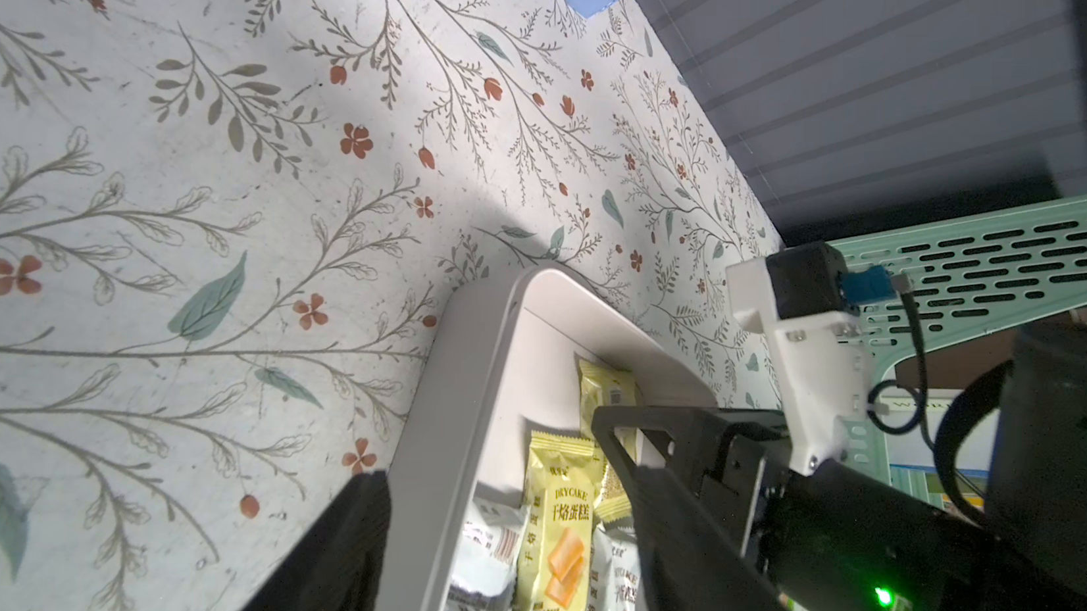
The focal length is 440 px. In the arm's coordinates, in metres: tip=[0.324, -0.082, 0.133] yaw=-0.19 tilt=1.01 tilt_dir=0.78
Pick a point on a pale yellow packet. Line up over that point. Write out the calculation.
Pale yellow packet: at (565, 462)
Where the gripper would land: (311, 446)
Gap right in the image ≈ 0.135 m
Gap up in the image ≈ -0.016 m
Image right, in the arm's axes = (cos(yaw), sin(yaw)) = (cos(-0.19), sin(-0.19)) = (0.982, -0.189)
Image up, in the arm's axes = (-sin(yaw), cos(yaw)) = (0.189, 0.982)
Move = gap right × image right + gap up × image up = 0.135 × (0.982, -0.189) + (-0.016) × (0.189, 0.982) = (0.130, -0.041) m
Target = tip + move = (0.324, -0.082) + (0.130, -0.041) = (0.454, -0.123) m
Distance to move = √(0.130² + (-0.041)²) = 0.136 m
Lined up before moving (within 0.02 m)? 0.136 ≥ 0.02, so no
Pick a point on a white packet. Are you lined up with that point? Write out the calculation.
White packet: at (622, 563)
Where the gripper would land: (311, 446)
Gap right in the image ≈ 0.174 m
Gap up in the image ≈ -0.068 m
Image right, in the arm's axes = (cos(yaw), sin(yaw)) = (cos(-0.19), sin(-0.19)) = (0.982, -0.189)
Image up, in the arm's axes = (-sin(yaw), cos(yaw)) = (0.189, 0.982)
Move = gap right × image right + gap up × image up = 0.174 × (0.982, -0.189) + (-0.068) × (0.189, 0.982) = (0.158, -0.100) m
Target = tip + move = (0.324, -0.082) + (0.158, -0.100) = (0.482, -0.182) m
Distance to move = √(0.158² + (-0.100)²) = 0.187 m
Lined up (within 0.02 m)? 0.187 ≥ 0.02, so no
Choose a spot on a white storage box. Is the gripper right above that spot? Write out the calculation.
White storage box: at (499, 385)
Where the gripper would land: (311, 446)
Gap right in the image ≈ 0.050 m
Gap up in the image ≈ 0.022 m
Image right, in the arm's axes = (cos(yaw), sin(yaw)) = (cos(-0.19), sin(-0.19)) = (0.982, -0.189)
Image up, in the arm's axes = (-sin(yaw), cos(yaw)) = (0.189, 0.982)
Move = gap right × image right + gap up × image up = 0.050 × (0.982, -0.189) + 0.022 × (0.189, 0.982) = (0.053, 0.012) m
Target = tip + move = (0.324, -0.082) + (0.053, 0.012) = (0.377, -0.070) m
Distance to move = √(0.053² + 0.012²) = 0.054 m
Lined up (within 0.02 m)? 0.054 ≥ 0.02, so no
